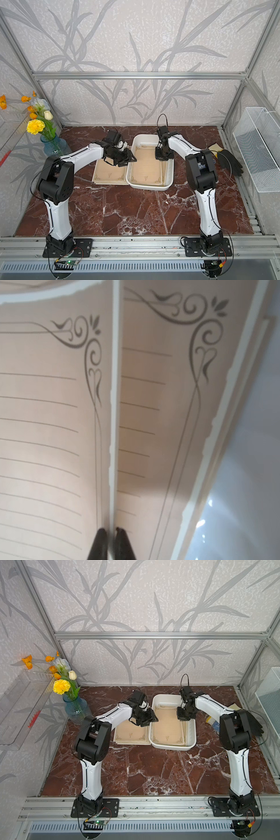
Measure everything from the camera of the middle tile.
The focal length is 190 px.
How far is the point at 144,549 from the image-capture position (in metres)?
0.118

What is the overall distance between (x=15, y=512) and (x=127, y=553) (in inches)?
3.37

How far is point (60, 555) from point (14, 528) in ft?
0.117

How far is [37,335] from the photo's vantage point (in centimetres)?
8.8

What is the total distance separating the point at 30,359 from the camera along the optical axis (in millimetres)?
90

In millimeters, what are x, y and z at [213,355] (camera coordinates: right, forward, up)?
(30, 90, 26)

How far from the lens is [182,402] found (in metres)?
0.096

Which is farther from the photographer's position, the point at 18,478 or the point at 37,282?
the point at 18,478

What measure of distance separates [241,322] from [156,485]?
7.9cm

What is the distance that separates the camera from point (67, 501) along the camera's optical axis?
11.2 centimetres

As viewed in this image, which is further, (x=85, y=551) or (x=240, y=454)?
(x=85, y=551)

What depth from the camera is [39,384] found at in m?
0.094

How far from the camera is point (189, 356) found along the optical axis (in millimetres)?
90

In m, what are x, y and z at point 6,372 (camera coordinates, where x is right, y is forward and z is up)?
(-0.069, 0.091, 0.023)

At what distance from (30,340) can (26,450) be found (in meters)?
0.056

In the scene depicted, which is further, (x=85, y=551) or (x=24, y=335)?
(x=85, y=551)

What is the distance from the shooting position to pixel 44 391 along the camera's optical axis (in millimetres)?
95

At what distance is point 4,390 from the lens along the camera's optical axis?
0.094 meters

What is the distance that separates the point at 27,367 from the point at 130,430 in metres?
0.060

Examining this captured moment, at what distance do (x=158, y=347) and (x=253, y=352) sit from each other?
0.126 feet

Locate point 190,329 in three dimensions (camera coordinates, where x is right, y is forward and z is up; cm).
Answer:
(2.0, 8.8, 3.5)
